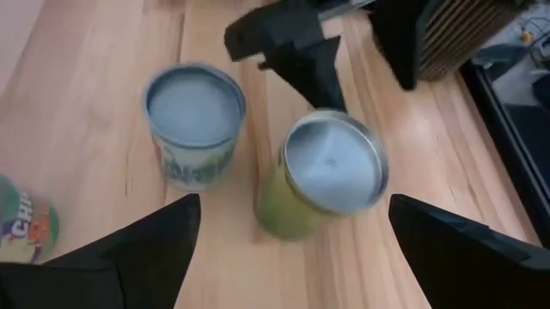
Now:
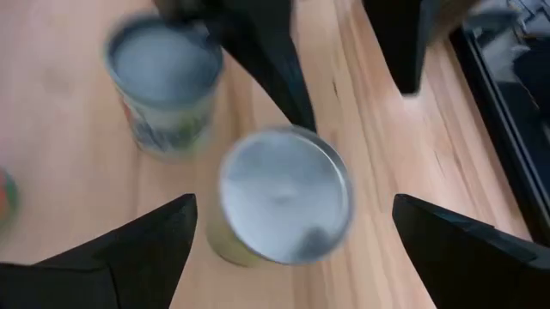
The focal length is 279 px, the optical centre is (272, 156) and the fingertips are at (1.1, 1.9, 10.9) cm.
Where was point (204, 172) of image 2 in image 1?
[224, 202]
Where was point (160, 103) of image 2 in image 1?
[188, 143]
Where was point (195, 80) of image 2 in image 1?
[220, 122]
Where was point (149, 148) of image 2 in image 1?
[176, 182]
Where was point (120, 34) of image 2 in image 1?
[156, 83]
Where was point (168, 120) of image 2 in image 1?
[195, 158]
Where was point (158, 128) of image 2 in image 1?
[185, 165]
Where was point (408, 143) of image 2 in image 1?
[420, 173]
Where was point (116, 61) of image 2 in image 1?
[151, 108]
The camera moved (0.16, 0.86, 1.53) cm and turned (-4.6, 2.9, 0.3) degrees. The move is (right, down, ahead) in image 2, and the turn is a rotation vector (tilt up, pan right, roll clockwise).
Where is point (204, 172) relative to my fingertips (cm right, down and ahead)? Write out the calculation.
Same point in image 1: (224, 202)
Lens distortion: small
With the camera's turn undone = (224, 202) rotated by (4.6, -2.9, -0.3) degrees = (210, 180)
Parallax in y = 180 - 172 = 8 px, too small to triangulate
Depth by eye: about 22.4 cm
Right of the camera = (x - centre x) * depth / focal length = (204 - 272) * 22.4 / 279 = -5.5 cm
Down from the camera = (y - centre y) * depth / focal length = (172 - 156) * 22.4 / 279 = 1.3 cm
Offset = (right, down, depth) - fingertips = (-5.5, 1.3, 22.4) - (1.1, 1.9, 10.9) = (-6.6, -0.6, 11.5) cm
Would closing now pinch that exact spot? no
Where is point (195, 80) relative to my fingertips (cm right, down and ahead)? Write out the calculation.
Same point in image 1: (220, 122)
Lens distortion: small
With the camera's turn undone = (220, 122) rotated by (4.6, -2.9, -0.3) degrees = (204, 99)
Parallax in y = 99 - 80 = 19 px
Pixels from centre = 99 - 156 = -57 px
Depth = (focal length * move down - pixels from centre * move ahead) / parallax = (279 * 0.86 - (-57) * 1.53) / 19 = (239.94 - (-87.21)) / 19 = 327.15 / 19 = 17.2 cm
Right of the camera = (x - centre x) * depth / focal length = (195 - 272) * 17.2 / 279 = -4.7 cm
Down from the camera = (y - centre y) * depth / focal length = (80 - 156) * 17.2 / 279 = -4.7 cm
Offset = (right, down, depth) - fingertips = (-4.7, -4.7, 17.2) - (1.1, 1.9, 10.9) = (-5.8, -6.6, 6.3) cm
Would closing now pinch that exact spot? no
